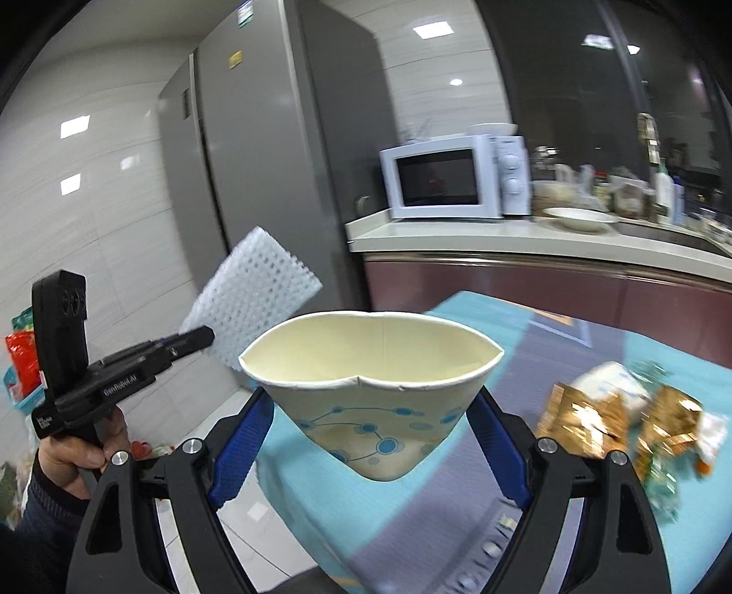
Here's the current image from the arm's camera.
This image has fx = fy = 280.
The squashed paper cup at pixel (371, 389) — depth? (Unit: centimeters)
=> 7.8 cm.
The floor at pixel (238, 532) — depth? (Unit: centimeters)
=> 79.8 cm.
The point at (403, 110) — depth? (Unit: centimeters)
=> 98.2 cm.
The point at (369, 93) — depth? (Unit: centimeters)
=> 81.4 cm.
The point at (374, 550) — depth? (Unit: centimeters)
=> 16.2 cm.
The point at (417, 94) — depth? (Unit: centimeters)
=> 91.8 cm.
